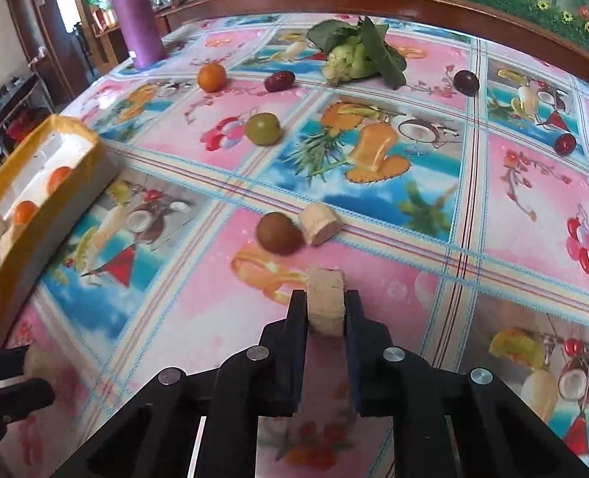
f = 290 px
Find the depth of the dark plum near <465, 82>. Give it in cm.
21
Find the depth of the pale block near <325, 303>. Give it in cm.
11
Find the depth of the red date near <279, 81>. Give it in cm.
24
Find the depth of the green fruit near <262, 128>. Give it in cm.
19
Find the depth of the brown round fruit near <278, 231>. Give it in cm.
14
Find the depth of point <296, 320>. Give it in cm.
10
How far off is the green fruit near <262, 128> from the red date near <279, 81> in cm?
8
